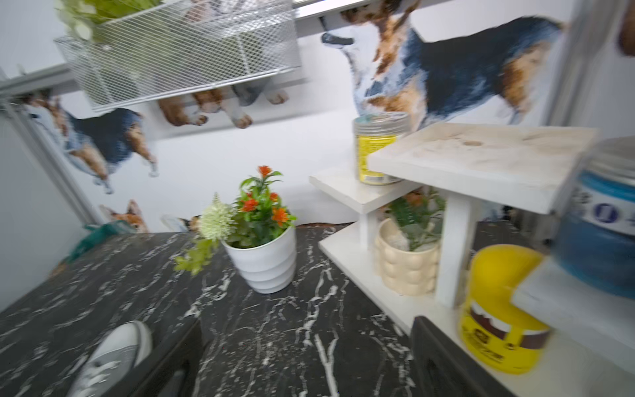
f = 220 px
- Does the right side of the frame lie nearer to the shoe at 122,350 than the left side does?
- No.
- Suppose we store range-from-camera for the yellow can at 503,335 and the shoe at 122,350. Which gets the minimum of the two ranges, the yellow can at 503,335 or the shoe at 122,350?
- The yellow can.
- If the yellow can at 503,335 slides right in the image, does the sideways gap between it and the shoe at 122,350 get smaller?
- No.
